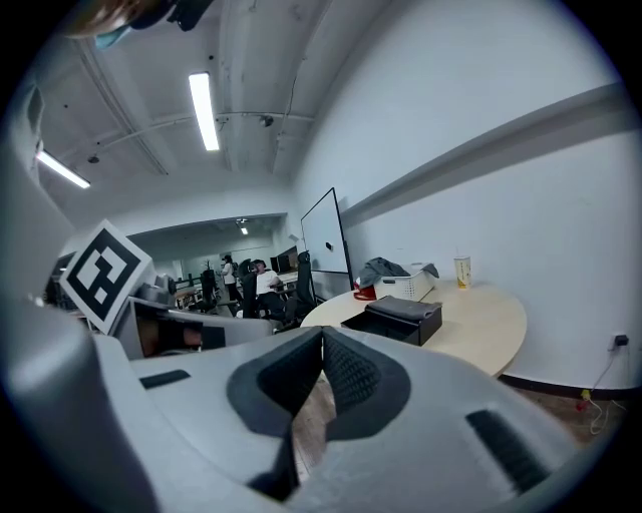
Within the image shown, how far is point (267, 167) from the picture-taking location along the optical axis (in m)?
3.075

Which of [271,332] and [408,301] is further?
[408,301]

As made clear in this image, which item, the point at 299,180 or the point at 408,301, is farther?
the point at 299,180

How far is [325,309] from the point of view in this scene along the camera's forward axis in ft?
2.701

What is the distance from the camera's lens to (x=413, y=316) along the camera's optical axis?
1.214 feet

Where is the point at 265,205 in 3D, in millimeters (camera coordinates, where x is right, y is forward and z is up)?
(-1158, 2934, 968)

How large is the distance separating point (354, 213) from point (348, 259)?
542mm

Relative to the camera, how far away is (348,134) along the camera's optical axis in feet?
4.086

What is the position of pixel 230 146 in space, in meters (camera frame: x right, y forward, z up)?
(-1.591, 2.074, 1.852)

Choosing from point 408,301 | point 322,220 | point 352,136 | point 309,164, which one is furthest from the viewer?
point 309,164

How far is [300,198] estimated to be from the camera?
109.69 inches

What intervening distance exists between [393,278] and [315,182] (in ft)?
6.188

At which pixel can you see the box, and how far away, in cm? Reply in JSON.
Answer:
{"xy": [394, 319], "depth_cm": 42.1}

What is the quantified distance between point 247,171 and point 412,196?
326.6 cm

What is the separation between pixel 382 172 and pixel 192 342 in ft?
4.220

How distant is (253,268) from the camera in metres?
1.335

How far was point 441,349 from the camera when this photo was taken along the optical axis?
0.298 metres

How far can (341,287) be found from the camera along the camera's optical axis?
211.6cm
